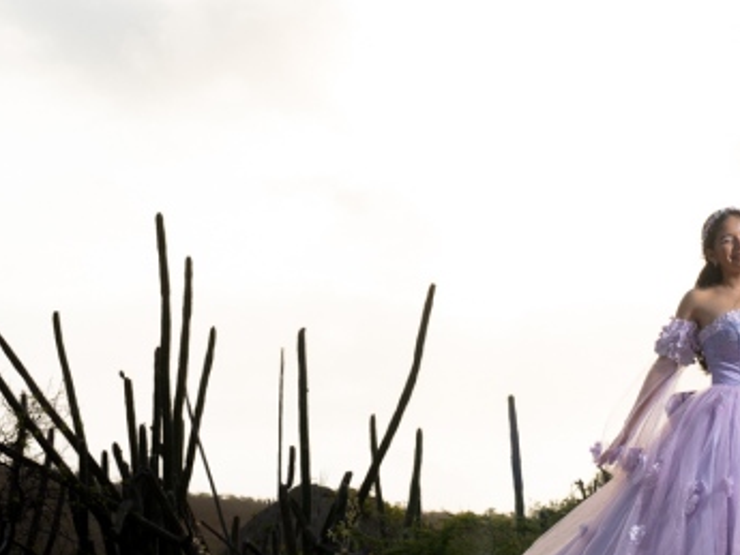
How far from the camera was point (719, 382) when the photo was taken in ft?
30.1

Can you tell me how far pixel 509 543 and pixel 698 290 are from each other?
3011mm

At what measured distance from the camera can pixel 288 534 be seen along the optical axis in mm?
13859

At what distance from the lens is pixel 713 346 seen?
921 cm

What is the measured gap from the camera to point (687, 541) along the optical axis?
27.7 feet

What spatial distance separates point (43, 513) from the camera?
16840 millimetres

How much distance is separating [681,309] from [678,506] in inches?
54.1

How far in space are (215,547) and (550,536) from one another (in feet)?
28.8

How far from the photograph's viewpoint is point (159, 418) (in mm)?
13576

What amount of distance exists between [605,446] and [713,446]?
90 centimetres

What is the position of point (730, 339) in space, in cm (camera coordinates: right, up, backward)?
(189, -32, -913)

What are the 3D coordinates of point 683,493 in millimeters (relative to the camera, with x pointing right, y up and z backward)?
(1538, -1065, -8563)

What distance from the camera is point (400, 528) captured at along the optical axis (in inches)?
654

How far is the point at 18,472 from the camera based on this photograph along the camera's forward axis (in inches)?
592

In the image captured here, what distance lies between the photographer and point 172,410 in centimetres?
1353

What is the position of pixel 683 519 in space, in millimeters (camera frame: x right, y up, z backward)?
(1528, -1185, -8503)
